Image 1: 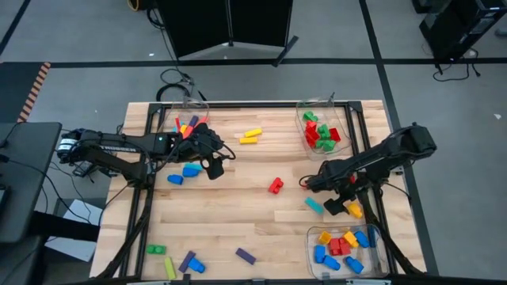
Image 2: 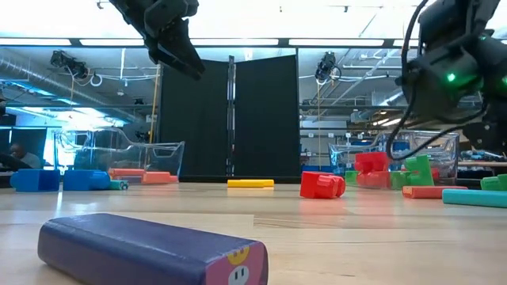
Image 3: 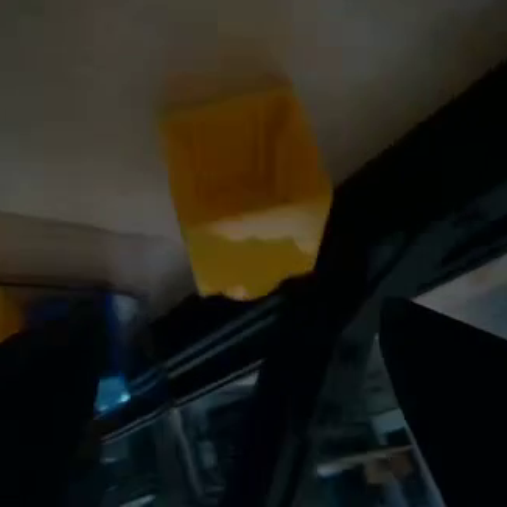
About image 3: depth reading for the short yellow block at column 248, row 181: 106 mm
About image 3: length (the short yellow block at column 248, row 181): 49 mm
